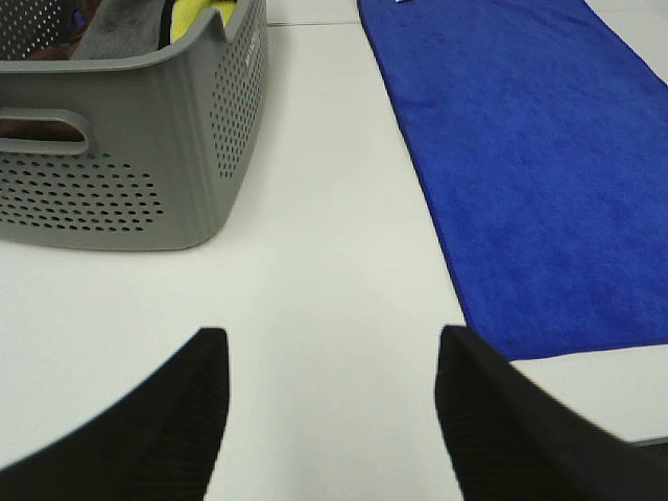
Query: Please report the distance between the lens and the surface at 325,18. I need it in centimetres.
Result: 69.8 centimetres or so.
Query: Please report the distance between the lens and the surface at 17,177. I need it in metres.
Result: The camera is 0.359 metres from the surface at 17,177.
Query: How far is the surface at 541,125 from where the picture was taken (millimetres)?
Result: I'd say 559 millimetres.
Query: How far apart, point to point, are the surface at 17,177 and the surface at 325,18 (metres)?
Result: My estimate is 0.469 metres.
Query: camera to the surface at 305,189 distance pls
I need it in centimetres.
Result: Around 49.4 centimetres.
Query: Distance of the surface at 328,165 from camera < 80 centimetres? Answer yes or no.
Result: Yes.
